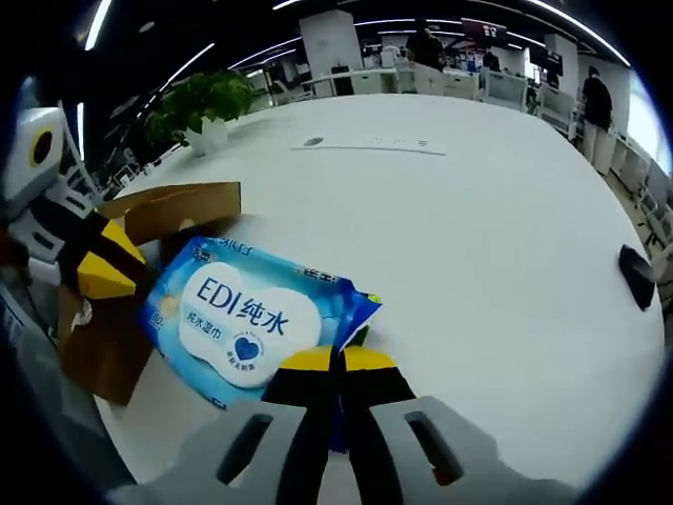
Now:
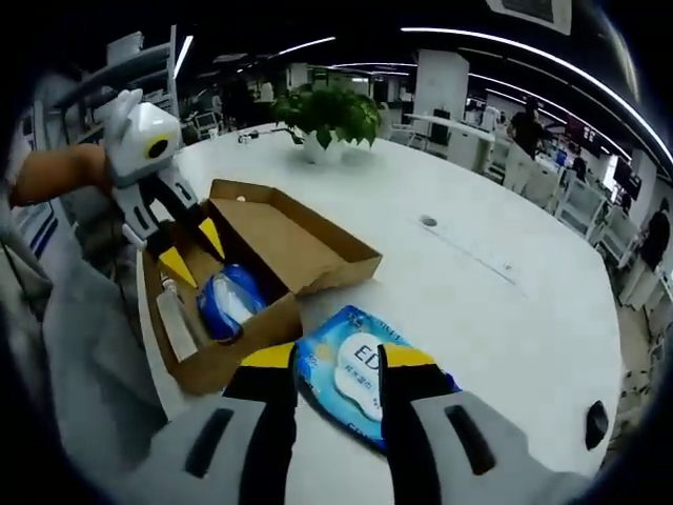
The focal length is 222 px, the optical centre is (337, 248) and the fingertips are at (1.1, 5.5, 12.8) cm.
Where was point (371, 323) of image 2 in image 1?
[218, 248]
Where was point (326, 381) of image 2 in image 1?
[175, 343]
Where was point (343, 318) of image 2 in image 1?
[188, 255]
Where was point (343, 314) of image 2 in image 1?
[188, 251]
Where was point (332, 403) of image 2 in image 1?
[189, 371]
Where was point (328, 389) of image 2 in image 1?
[179, 354]
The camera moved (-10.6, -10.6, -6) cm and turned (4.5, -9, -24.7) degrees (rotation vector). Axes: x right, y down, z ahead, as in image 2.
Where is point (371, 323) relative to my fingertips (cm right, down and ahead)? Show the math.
Match in image 1: (218, 248)
Lens distortion: too large to triangulate
Depth by eye ≈ 24.3 cm
Right of the camera ≈ 3.9 cm
Down from the camera ≈ 8.6 cm
From the fingertips = (right, down, depth) − fingertips = (3.9, 8.6, 24.3) − (1.1, 5.5, 12.8) = (2.8, 3.1, 11.5) cm
If I closed now, would that point be between the fingertips? no
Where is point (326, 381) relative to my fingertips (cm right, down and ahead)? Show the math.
Match in image 1: (175, 343)
Lens distortion: too large to triangulate
Depth by eye ≈ 19.3 cm
Right of the camera ≈ -1.1 cm
Down from the camera ≈ 13.3 cm
From the fingertips = (right, down, depth) − fingertips = (-1.1, 13.3, 19.3) − (1.1, 5.5, 12.8) = (-2.2, 7.8, 6.5) cm
If I closed now, would that point be between the fingertips? no
